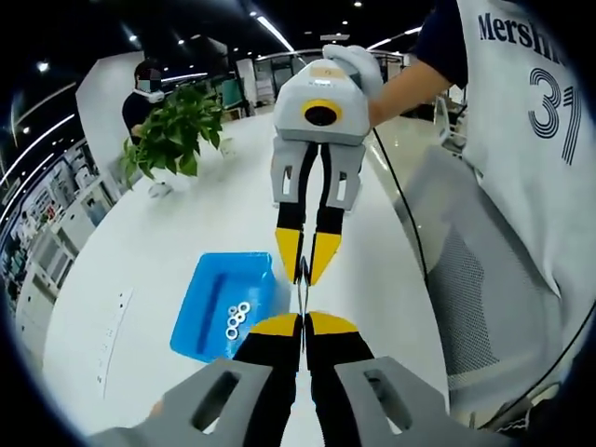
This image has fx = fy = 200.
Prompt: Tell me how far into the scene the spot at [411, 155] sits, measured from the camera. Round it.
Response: around 232 centimetres

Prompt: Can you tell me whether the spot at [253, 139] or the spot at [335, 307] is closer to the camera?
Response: the spot at [335, 307]

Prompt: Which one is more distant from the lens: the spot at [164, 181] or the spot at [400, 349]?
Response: the spot at [164, 181]

